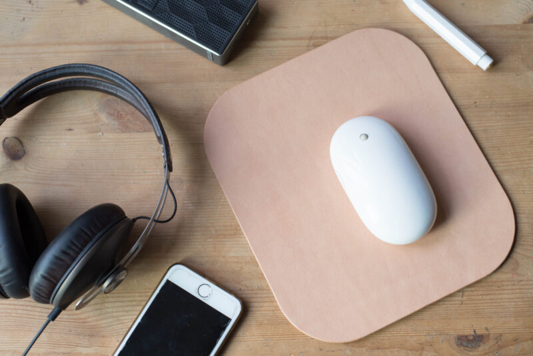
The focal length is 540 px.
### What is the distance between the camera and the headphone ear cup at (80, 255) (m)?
roughly 0.399 meters

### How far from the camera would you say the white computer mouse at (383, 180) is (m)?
roughly 0.417 meters

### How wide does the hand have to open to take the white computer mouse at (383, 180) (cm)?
roughly 6.0 centimeters

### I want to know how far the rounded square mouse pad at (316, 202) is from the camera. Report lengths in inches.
roughly 18.1 inches

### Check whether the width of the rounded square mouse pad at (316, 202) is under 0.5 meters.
yes

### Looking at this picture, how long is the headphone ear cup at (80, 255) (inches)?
roughly 3.7 inches

